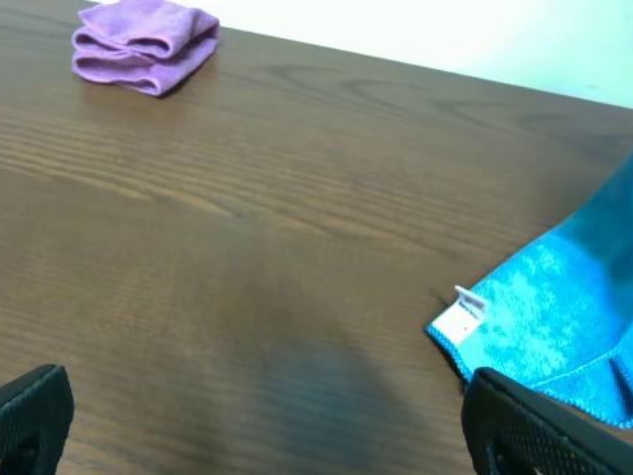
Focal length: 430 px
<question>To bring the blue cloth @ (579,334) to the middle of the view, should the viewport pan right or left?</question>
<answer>right</answer>
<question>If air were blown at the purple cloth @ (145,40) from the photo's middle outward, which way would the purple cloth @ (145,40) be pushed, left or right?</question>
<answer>left</answer>
